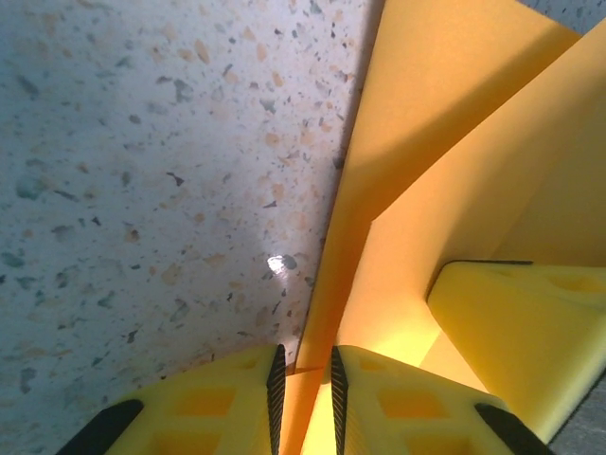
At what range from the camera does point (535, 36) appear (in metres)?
0.099

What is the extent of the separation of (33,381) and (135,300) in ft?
0.069

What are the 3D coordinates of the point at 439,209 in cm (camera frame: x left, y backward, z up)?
(-3.6, -9.7, 0.4)

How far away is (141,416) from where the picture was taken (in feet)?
0.195

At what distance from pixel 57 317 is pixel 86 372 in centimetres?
1.4

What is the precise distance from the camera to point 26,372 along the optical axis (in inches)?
2.48

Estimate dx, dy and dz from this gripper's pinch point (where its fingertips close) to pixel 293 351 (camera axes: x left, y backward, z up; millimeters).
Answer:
(4, -8, 0)

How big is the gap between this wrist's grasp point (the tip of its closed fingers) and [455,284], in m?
0.043

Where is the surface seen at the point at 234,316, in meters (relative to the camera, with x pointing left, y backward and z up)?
(0.016, -0.085, -0.021)

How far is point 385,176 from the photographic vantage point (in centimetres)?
9.3

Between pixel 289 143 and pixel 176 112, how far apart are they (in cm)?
2.4

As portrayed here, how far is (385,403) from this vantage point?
67 mm

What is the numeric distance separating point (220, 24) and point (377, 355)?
72mm

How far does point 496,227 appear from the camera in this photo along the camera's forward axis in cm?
11.4

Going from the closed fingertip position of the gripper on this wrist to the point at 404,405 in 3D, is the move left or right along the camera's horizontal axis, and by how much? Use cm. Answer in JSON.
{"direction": "right", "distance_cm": 1.7}

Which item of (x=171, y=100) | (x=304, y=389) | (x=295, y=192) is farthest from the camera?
(x=304, y=389)

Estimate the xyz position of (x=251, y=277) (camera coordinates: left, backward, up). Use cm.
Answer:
(1.2, -8.4, -1.1)

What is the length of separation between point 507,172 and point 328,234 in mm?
59

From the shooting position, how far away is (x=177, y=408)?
63mm

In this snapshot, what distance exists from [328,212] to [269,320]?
3.1 cm

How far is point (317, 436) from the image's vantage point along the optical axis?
4.32 inches

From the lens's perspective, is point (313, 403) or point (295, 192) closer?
point (295, 192)

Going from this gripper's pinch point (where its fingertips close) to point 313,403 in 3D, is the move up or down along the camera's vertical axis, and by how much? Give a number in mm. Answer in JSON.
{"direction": "down", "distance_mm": 19}

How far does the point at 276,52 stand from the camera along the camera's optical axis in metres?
0.070

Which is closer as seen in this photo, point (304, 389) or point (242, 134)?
point (242, 134)

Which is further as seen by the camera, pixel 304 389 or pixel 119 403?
pixel 304 389

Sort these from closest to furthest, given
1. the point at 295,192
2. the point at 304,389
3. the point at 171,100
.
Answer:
the point at 171,100, the point at 295,192, the point at 304,389
